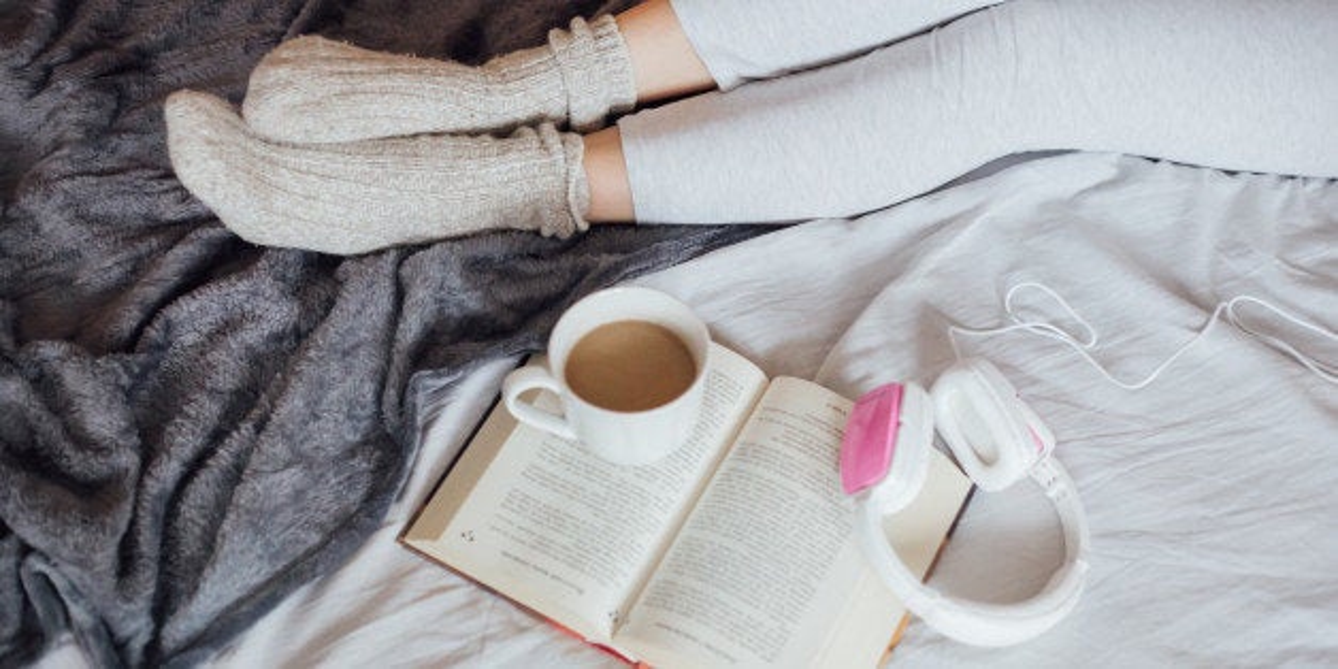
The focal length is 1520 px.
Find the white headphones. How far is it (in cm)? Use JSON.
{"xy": [989, 465], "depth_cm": 90.2}
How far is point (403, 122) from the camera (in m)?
1.011
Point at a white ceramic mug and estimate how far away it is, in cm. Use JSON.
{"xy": [614, 422], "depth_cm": 85.1}
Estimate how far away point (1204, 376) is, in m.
0.956
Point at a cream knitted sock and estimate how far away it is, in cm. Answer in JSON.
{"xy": [373, 182], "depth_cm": 99.8}
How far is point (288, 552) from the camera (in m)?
0.914
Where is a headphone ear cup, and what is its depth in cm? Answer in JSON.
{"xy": [983, 425], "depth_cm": 91.3}
